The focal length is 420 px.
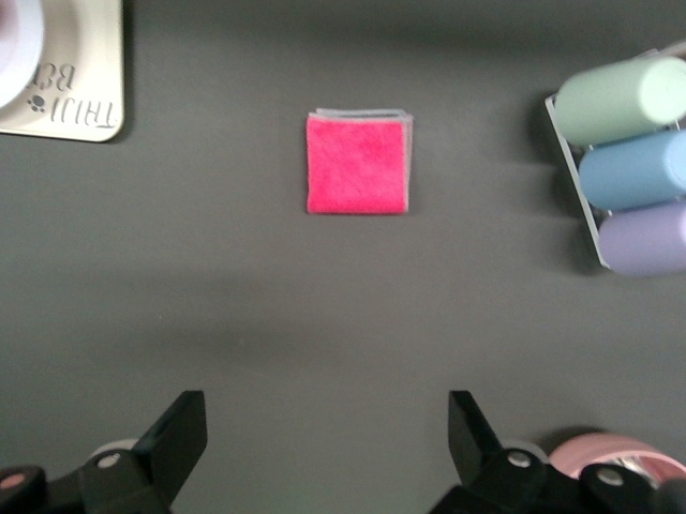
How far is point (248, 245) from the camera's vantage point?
0.53 metres

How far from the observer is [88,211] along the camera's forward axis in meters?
0.52

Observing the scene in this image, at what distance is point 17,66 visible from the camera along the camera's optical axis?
0.49 meters

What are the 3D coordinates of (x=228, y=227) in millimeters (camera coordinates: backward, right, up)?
(-522, -148, 39)

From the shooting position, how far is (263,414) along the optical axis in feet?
1.87

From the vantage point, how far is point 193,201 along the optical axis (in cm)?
51.6

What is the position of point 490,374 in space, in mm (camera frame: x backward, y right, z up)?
(-556, 193, -156)

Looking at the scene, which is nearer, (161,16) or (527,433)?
(161,16)

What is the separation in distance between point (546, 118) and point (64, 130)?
581mm

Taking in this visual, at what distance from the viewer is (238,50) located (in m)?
0.48

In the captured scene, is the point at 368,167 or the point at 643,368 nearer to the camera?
the point at 368,167

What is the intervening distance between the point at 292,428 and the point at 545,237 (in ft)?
1.39

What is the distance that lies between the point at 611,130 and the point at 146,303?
56.4 cm

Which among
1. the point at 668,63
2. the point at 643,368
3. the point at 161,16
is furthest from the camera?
the point at 643,368

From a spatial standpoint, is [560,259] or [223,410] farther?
[223,410]

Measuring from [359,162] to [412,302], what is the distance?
0.626 feet

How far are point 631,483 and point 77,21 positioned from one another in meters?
0.63

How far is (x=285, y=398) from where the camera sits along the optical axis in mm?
565

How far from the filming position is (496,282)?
53.2 centimetres

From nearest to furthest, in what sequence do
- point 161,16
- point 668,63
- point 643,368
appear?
point 668,63 → point 161,16 → point 643,368

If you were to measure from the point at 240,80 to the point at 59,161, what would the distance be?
24.8 centimetres

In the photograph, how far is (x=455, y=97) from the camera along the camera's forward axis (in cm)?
49.1

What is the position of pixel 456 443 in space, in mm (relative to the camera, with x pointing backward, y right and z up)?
(-137, 36, -62)
